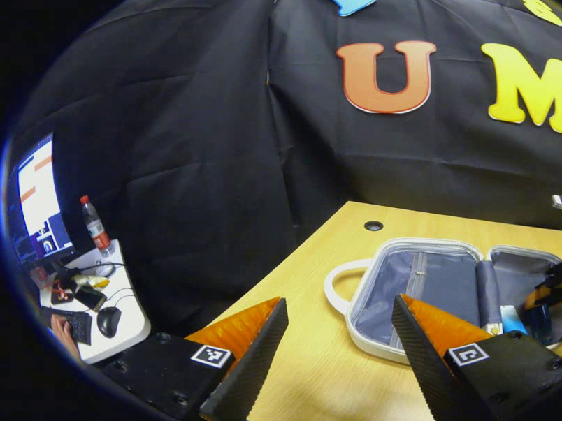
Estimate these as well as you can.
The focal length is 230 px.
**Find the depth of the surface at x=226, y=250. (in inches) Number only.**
32.7

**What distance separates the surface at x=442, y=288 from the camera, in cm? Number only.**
26.3

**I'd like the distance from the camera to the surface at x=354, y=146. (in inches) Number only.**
24.6

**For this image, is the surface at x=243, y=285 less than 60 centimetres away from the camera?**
No.

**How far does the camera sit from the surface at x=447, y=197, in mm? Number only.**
504

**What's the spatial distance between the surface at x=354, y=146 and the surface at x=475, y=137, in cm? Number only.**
36.1

